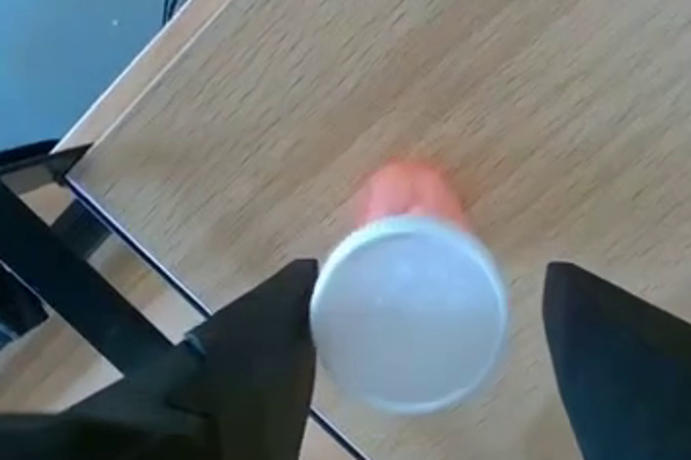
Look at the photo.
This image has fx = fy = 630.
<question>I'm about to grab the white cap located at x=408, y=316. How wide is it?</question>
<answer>2.5 cm</answer>
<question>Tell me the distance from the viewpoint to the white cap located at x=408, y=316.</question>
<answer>8.0 cm</answer>
